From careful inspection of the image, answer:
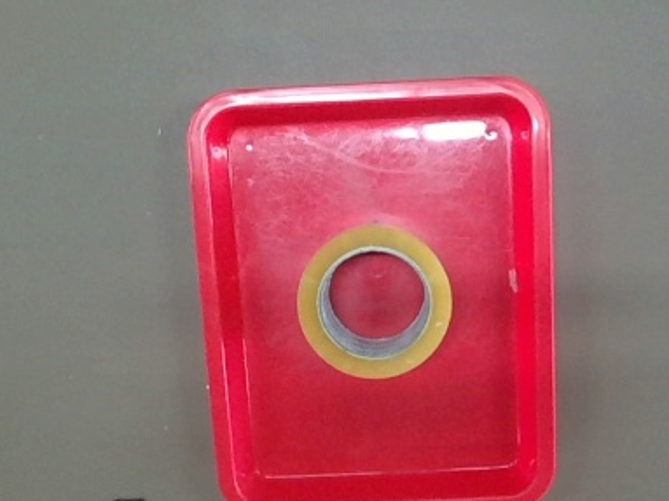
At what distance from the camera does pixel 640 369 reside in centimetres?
52.3

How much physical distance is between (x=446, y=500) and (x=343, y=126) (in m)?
0.303

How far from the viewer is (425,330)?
1.605ft

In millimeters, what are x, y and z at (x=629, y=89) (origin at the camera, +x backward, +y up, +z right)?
(-502, 123, 226)

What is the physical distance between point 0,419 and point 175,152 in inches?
10.54

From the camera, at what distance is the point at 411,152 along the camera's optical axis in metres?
0.523

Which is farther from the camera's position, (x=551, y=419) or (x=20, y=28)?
(x=20, y=28)

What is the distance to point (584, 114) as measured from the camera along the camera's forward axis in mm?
508

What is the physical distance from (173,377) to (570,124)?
375 mm

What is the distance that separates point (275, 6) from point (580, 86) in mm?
240

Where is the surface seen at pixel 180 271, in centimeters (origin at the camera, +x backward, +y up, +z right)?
(-55.2, -1.7, -12.1)

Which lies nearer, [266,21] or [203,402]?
[266,21]

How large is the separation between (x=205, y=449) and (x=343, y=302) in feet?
0.557

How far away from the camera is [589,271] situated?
0.520 metres

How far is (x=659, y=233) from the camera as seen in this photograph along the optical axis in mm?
511

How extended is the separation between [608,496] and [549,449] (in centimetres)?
8.1

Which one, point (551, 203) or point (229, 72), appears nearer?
point (551, 203)

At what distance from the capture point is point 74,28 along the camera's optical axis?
54.0cm

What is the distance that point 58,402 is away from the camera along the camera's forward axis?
0.574 meters

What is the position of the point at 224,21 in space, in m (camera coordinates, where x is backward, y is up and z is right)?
(-0.529, 0.174, -0.082)

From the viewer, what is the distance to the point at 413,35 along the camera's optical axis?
1.690 feet
